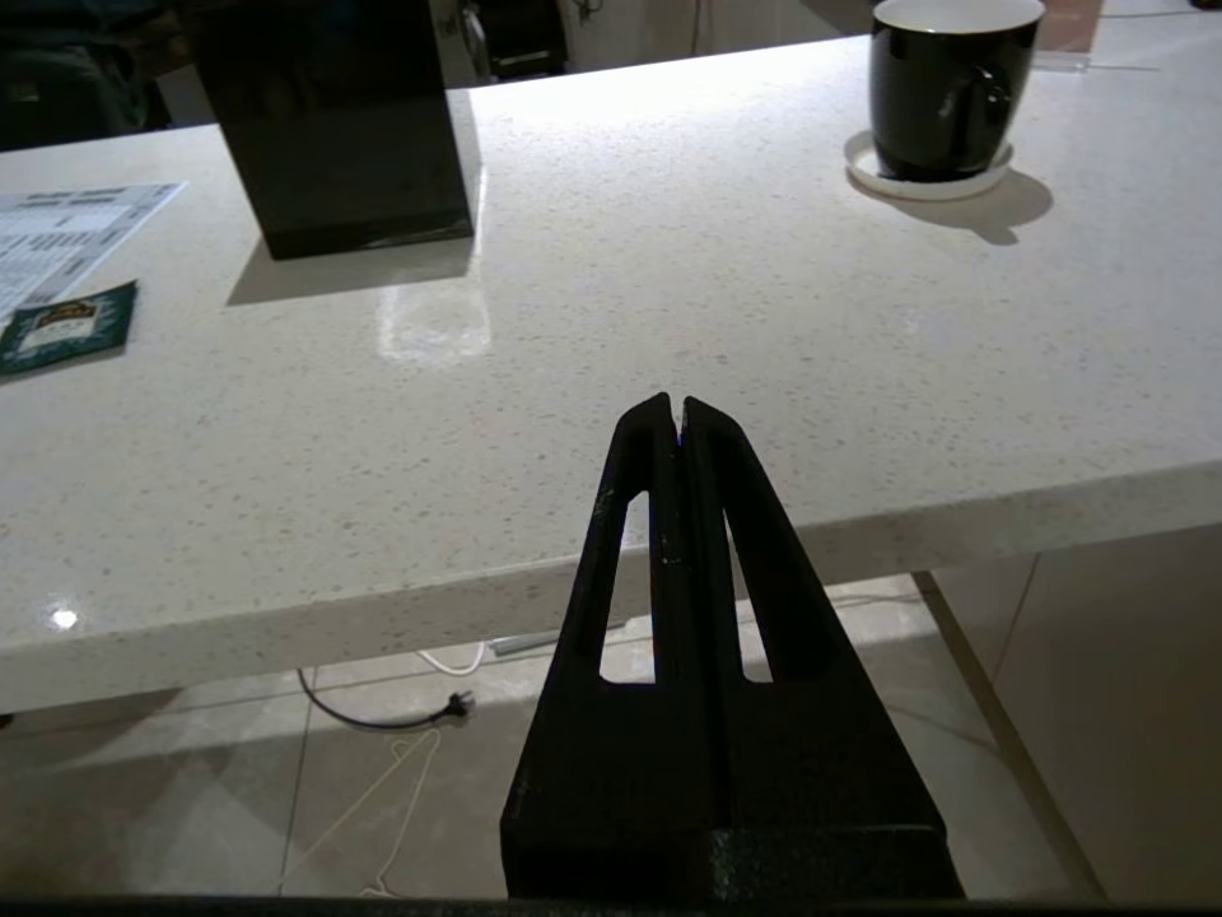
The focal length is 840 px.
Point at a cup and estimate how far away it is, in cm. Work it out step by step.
Position in the image: (952, 46)
Edges: (870, 91), (1021, 91)
Size in the image = 1021 - 870 = 151 px
True size ≈ 8.2 cm
Distance from the camera = focal length · true size / size in the image = 840 · 8.2 / 151 = 45.6 cm
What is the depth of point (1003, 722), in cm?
114.0
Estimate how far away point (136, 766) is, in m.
1.251
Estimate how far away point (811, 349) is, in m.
0.409
